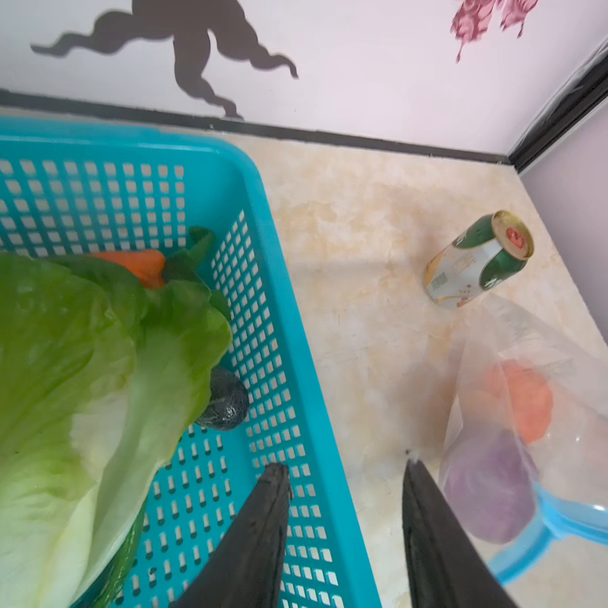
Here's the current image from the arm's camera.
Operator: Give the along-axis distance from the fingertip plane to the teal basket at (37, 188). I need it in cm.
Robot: 16.5
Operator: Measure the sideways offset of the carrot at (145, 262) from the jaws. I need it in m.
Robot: 0.146 to the left
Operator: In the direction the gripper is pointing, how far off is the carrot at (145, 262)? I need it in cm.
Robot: 17.9
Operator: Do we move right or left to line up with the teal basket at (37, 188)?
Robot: left
